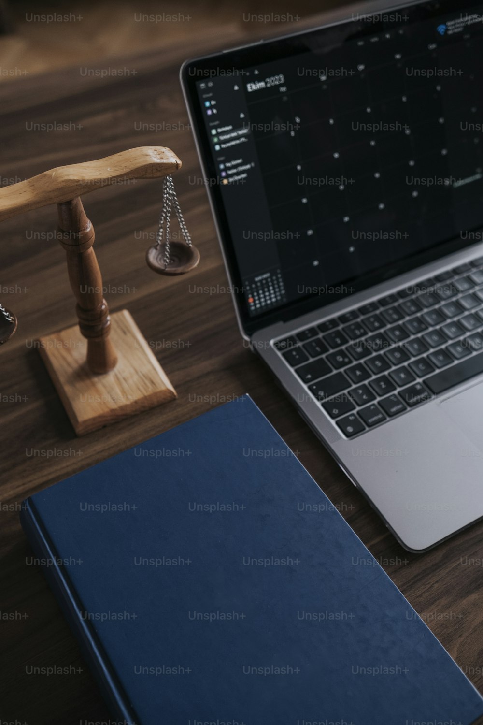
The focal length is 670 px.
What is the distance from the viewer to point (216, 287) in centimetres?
88

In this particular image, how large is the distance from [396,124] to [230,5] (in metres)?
2.82

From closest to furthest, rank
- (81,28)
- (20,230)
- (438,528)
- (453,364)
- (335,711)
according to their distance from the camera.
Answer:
(335,711), (438,528), (453,364), (20,230), (81,28)

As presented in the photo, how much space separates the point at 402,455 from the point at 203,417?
206 millimetres

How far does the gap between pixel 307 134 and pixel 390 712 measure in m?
0.57

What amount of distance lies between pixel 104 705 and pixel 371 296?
53 centimetres

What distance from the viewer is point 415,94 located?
30.9 inches

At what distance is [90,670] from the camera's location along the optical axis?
57 centimetres

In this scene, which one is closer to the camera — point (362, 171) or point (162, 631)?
point (162, 631)

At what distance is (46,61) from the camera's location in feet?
9.51

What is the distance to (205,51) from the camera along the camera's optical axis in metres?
1.18

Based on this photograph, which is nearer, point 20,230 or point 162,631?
point 162,631

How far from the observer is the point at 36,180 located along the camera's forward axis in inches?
21.7

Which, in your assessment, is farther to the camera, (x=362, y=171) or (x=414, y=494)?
(x=362, y=171)

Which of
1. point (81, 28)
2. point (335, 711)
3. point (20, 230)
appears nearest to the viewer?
point (335, 711)

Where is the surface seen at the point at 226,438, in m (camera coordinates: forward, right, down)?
(0.67, -0.02, 0.08)

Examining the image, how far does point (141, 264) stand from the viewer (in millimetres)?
900

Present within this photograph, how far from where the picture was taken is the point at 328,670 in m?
0.53

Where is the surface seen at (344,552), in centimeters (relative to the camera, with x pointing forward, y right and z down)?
(60, 9, 17)

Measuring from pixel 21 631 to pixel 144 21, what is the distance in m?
3.13

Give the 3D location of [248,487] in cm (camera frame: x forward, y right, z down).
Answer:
(63, 1, 12)

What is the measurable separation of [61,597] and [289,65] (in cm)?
58

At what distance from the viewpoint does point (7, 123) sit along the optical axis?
109 cm
